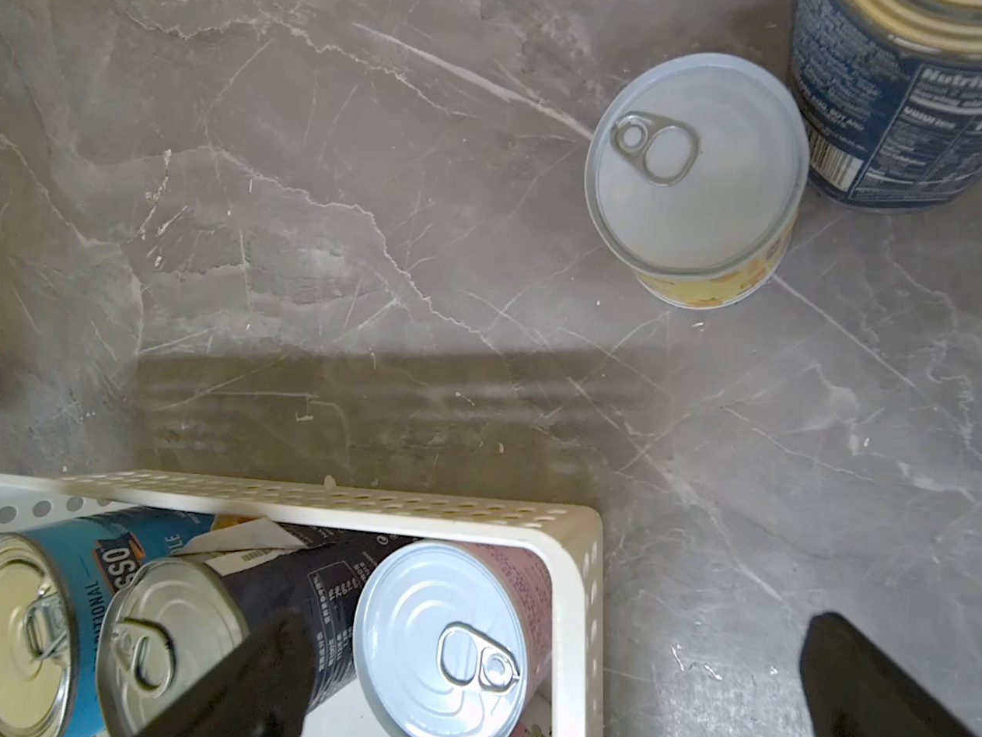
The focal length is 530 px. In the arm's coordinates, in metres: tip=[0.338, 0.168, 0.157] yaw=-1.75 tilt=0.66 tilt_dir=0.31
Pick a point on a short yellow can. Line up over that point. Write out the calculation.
Short yellow can: pixel (693, 169)
Going straight down, the gripper lands at: (663, 500)
Error right in the image ≈ 0.020 m
Error up in the image ≈ 0.118 m
Image right, in the arm's axes = (cos(yaw), sin(yaw)) = (cos(-1.75), sin(-1.75)) = (-0.178, -0.984)
Image up, in the arm's axes = (-sin(yaw), cos(yaw)) = (0.984, -0.178)
Move = error right × image right + error up × image up = 0.020 × (-0.178, -0.984) + 0.118 × (0.984, -0.178) = (0.113, -0.041) m
Target = tip + move = (0.338, 0.168) + (0.113, -0.041) = (0.451, 0.127) m
Length of the move = √(0.113² + (-0.041)²) = 0.120 m
Lined up before moving (within 0.02 m)? 0.120 ≥ 0.02, so no
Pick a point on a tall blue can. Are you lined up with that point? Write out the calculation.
Tall blue can: pixel (981, 33)
Going straight down, the gripper lands at: (663, 500)
Error right in the image ≈ 0.087 m
Error up in the image ≈ 0.118 m
Image right, in the arm's axes = (cos(yaw), sin(yaw)) = (cos(-1.75), sin(-1.75)) = (-0.178, -0.984)
Image up, in the arm's axes = (-sin(yaw), cos(yaw)) = (0.984, -0.178)
Move = error right × image right + error up × image up = 0.087 × (-0.178, -0.984) + 0.118 × (0.984, -0.178) = (0.101, -0.107) m
Target = tip + move = (0.338, 0.168) + (0.101, -0.107) = (0.439, 0.061) m
Length of the move = √(0.101² + (-0.107)²) = 0.147 m
Lined up (within 0.02 m)? 0.147 ≥ 0.02, so no
